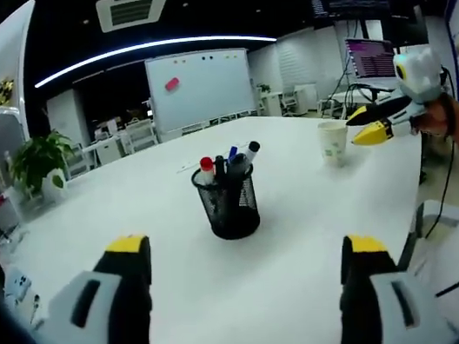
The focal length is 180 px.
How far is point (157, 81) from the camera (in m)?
1.179
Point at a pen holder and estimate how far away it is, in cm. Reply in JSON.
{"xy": [230, 203], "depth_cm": 23.3}
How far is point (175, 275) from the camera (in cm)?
19.3
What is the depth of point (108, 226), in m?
0.310
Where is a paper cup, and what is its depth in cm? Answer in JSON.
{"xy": [332, 132], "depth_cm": 35.9}
